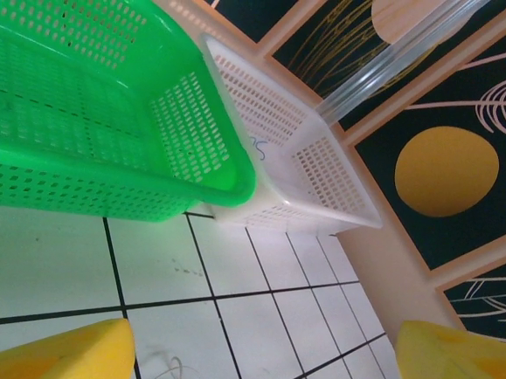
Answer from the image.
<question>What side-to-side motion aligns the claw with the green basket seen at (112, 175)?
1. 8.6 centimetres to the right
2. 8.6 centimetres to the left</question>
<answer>2. 8.6 centimetres to the left</answer>
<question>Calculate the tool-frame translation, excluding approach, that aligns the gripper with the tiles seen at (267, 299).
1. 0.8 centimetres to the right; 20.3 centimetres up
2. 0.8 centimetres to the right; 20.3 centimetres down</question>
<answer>2. 0.8 centimetres to the right; 20.3 centimetres down</answer>
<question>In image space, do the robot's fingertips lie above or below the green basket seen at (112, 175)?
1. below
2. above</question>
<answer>1. below</answer>
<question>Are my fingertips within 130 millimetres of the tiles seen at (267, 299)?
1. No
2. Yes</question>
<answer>1. No</answer>
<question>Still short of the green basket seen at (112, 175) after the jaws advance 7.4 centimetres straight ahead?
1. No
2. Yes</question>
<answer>2. Yes</answer>
